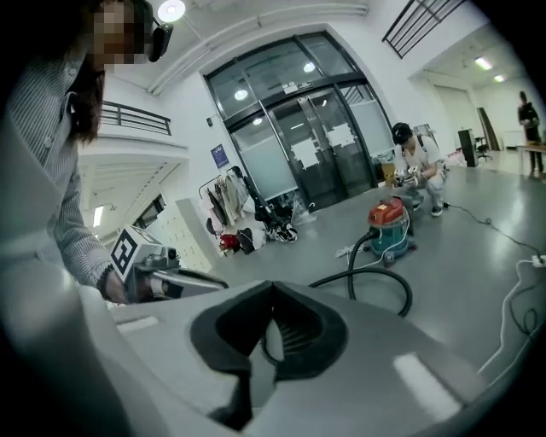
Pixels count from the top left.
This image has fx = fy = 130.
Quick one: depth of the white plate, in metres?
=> not in the image
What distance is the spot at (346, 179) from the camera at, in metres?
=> 2.54 meters
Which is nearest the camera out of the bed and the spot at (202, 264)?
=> no bed visible
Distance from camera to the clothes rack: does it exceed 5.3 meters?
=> nope
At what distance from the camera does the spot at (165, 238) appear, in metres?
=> 3.80 meters
